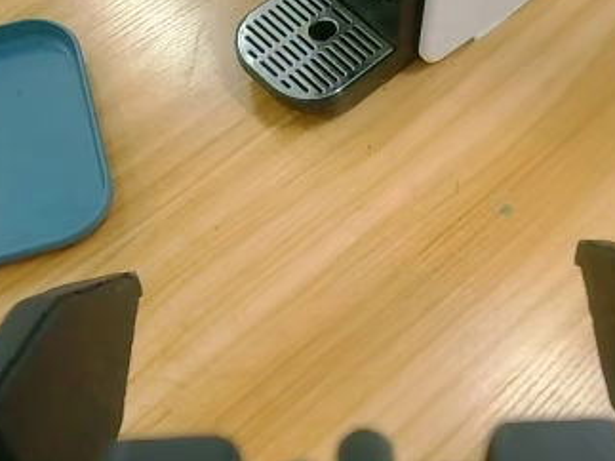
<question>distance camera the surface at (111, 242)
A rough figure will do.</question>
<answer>Approx. 34 cm</answer>
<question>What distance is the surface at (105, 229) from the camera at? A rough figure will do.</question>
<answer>Approx. 35 cm</answer>
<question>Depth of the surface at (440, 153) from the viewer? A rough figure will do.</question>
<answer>Approx. 36 cm</answer>
